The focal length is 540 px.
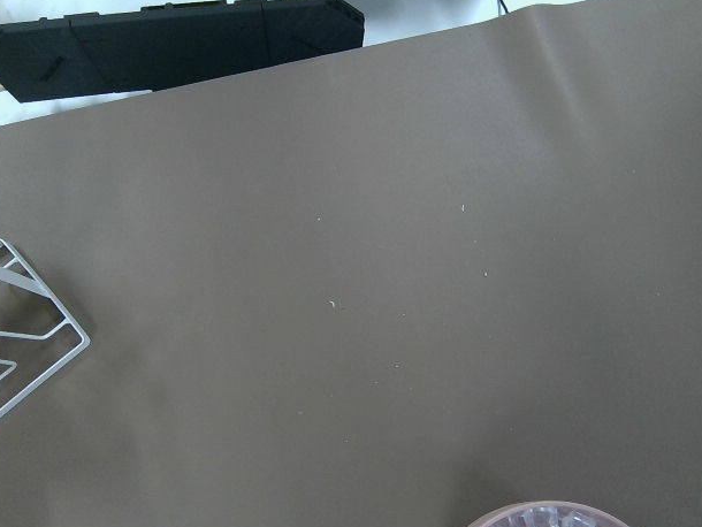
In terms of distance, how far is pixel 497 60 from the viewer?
0.591 meters

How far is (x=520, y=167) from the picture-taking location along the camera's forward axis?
0.563 meters

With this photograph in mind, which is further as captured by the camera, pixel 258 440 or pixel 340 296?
pixel 340 296

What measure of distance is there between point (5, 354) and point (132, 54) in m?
0.324

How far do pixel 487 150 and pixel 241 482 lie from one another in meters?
0.406

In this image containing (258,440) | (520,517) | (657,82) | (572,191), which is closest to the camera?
(520,517)

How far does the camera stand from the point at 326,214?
0.537 metres

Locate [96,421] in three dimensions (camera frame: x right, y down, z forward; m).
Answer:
(-0.228, 0.141, 0.476)

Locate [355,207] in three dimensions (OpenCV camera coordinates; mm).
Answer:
(4, -56, 541)

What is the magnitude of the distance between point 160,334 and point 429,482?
282 mm

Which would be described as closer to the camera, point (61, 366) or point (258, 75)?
point (61, 366)

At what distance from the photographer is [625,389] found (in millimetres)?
513

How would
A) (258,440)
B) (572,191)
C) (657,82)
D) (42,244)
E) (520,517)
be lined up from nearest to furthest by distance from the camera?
(520,517) → (258,440) → (42,244) → (572,191) → (657,82)

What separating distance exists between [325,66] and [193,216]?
0.214m

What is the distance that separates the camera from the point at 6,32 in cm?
51.2

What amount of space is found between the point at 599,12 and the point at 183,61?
0.472m

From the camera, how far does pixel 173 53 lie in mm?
569

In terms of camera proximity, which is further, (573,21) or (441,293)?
(573,21)

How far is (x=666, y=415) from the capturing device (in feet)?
1.671

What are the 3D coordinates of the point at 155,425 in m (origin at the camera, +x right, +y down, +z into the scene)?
(-0.175, 0.145, 0.479)

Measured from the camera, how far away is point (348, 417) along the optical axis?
491 mm

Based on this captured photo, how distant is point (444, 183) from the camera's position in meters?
0.553

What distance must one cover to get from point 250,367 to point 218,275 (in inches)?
3.69
